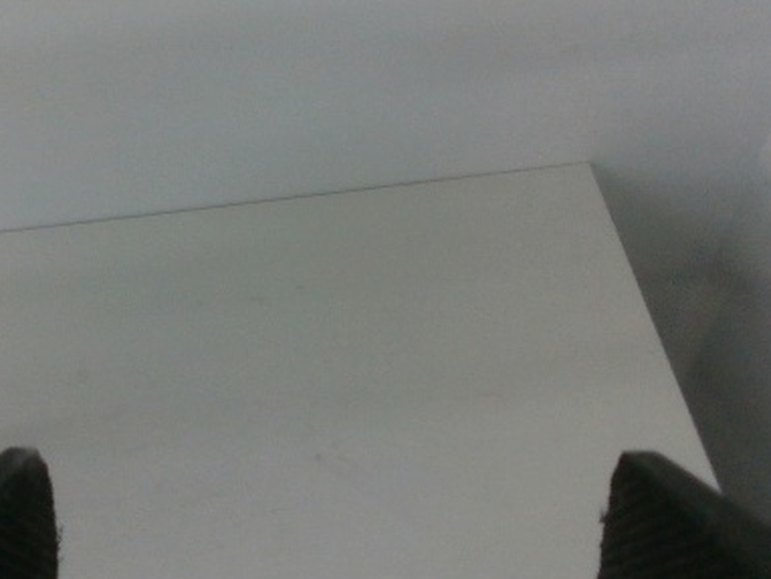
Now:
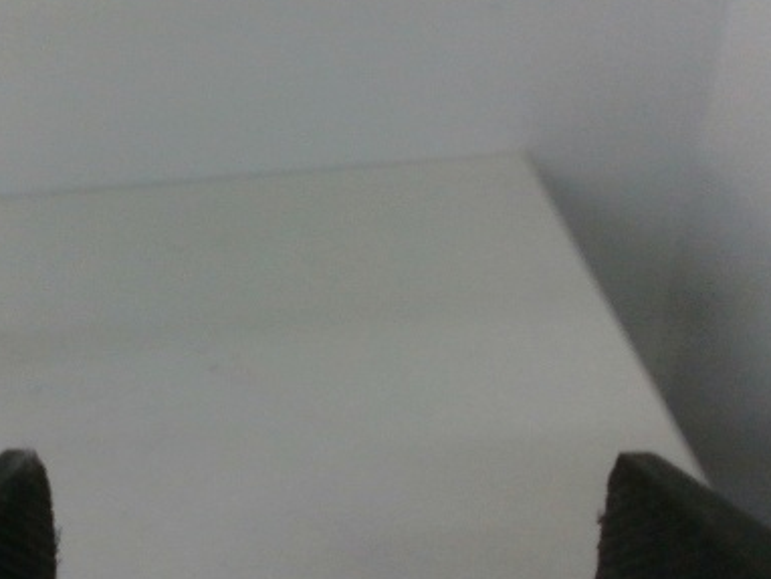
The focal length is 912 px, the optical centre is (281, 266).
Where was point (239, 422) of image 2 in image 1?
[364, 525]
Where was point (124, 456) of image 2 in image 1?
[268, 564]
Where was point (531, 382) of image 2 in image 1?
hidden
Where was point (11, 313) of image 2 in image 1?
[135, 384]
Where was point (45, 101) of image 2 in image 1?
[136, 146]
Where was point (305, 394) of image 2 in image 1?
[421, 490]
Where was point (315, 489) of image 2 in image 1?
out of view
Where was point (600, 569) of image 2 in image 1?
on the gripper
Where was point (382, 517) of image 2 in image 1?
out of view
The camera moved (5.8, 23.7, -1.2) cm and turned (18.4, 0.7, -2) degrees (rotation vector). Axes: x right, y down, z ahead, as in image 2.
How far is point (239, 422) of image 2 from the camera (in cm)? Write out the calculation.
Same point in image 1: (364, 525)
Lens distortion: small
Corrected for the turn = (364, 525) rotated by (-18.4, -0.7, 2) degrees = (349, 890)
Parallax in y = 890 − 422 = 468 px
Pixels from centre = 890 − 266 = 624 px
Depth = (focal length × move down − pixels from centre × move ahead) ÷ parallax = (912 × 23.7 − 624 × (-1.2)) ÷ 468 = (21614.4 − (-748.8)) ÷ 468 = 22363.2 ÷ 468 = 47.8 cm
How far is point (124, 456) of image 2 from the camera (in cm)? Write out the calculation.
Same point in image 1: (268, 564)
Lens distortion: small
Corrected for the turn = (268, 564) rotated by (-18.4, -0.7, 2) degrees = (235, 940)
Parallax in y = 940 − 456 = 484 px
Pixels from centre = 940 − 266 = 674 px
Depth = (focal length × move down − pixels from centre × move ahead) ÷ parallax = (912 × 23.7 − 674 × (-1.2)) ÷ 484 = (21614.4 − (-808.8)) ÷ 484 = 22423.2 ÷ 484 = 46.3 cm
